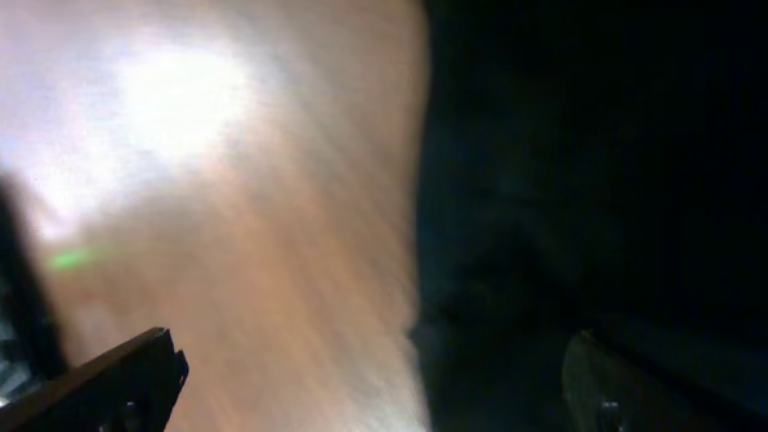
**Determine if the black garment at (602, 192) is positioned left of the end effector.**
No.

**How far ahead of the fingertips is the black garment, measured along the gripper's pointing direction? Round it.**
In the gripper's forward direction, the gap from the tips to the black garment measures 10 cm.

